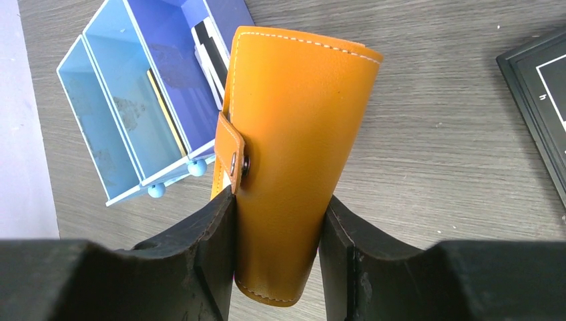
Input: how far is pixel (377, 255) from pixel (186, 248) in real life
Tell me briefly.
Output: 4.5 cm or so.
Input: pixel (126, 125) further than 20 cm from cam
Answer yes or no.
Output: Yes.
Input: Which is nearer in depth, pixel (502, 234) or pixel (538, 47)? Tell me briefly.
Output: It's pixel (538, 47).
